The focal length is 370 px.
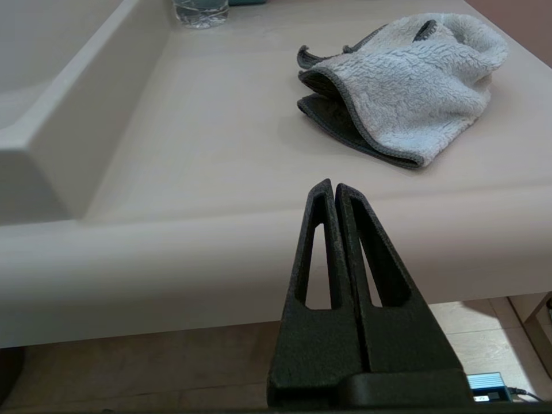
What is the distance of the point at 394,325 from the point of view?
0.247ft

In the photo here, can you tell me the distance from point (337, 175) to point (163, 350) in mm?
911

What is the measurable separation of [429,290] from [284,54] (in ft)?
0.916

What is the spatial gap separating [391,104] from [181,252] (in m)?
0.160

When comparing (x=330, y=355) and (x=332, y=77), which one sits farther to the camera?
(x=332, y=77)

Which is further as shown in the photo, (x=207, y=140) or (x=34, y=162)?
(x=207, y=140)

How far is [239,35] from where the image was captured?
16.96 inches

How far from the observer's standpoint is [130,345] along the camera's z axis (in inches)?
39.78

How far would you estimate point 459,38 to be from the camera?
27.9 cm

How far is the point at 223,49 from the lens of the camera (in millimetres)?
405

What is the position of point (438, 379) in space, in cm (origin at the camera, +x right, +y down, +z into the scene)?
(2.8, 3.0, 6.2)

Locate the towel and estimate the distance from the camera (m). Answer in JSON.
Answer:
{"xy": [407, 95], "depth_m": 0.237}

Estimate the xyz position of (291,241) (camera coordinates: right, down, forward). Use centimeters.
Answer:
(0.9, 1.9, 20.7)

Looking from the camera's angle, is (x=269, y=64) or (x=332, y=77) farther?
(x=269, y=64)

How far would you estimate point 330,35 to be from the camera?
0.413m

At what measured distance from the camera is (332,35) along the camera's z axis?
0.410m

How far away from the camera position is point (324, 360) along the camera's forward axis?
7.1 cm

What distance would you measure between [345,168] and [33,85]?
0.431 metres
